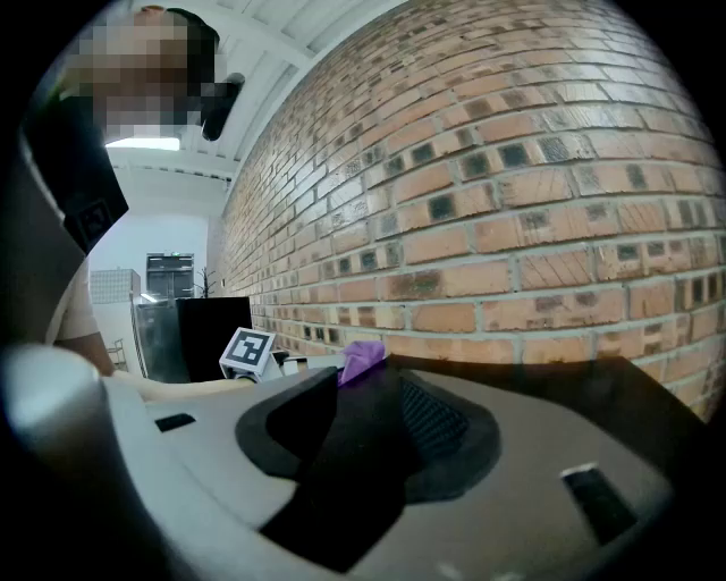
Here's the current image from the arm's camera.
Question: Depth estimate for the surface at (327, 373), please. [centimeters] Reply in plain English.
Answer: From the lens, the surface at (327, 373) is about 9.1 centimeters away.

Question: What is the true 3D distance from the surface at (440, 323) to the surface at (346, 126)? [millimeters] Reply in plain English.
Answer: Straight-line distance, the surface at (440, 323) to the surface at (346, 126): 577 millimeters.

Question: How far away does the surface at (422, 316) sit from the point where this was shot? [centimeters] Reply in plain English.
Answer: The surface at (422, 316) lies at roughly 29.7 centimeters from the camera.

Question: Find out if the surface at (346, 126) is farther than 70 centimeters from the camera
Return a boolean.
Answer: False

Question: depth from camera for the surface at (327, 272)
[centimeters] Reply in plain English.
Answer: The depth of the surface at (327, 272) is 45.7 centimeters.

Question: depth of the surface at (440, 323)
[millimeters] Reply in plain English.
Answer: In camera coordinates, the surface at (440, 323) has a depth of 276 millimeters.

